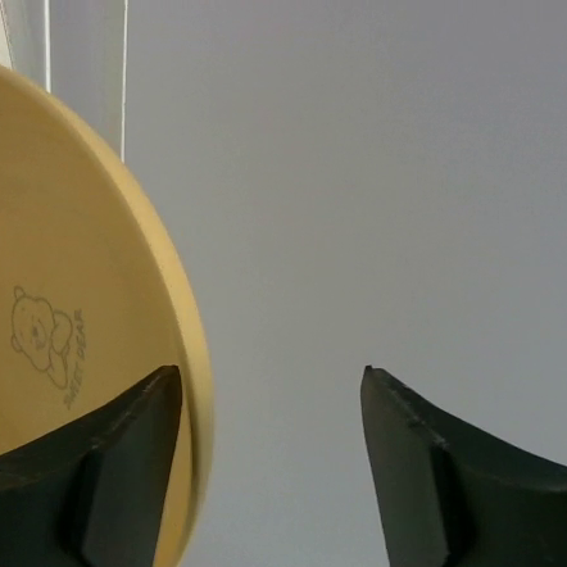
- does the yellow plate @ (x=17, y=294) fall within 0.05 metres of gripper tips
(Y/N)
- N
